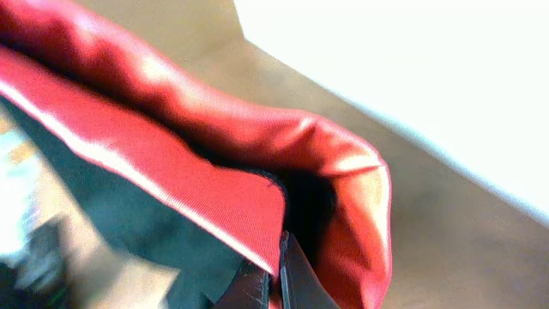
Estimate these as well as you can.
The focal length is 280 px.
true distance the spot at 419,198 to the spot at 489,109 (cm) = 18
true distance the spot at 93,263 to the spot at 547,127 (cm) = 79
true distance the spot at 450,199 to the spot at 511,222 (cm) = 9
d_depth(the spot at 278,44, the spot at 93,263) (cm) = 34
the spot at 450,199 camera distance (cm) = 48
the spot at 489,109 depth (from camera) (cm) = 42
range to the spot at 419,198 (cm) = 49
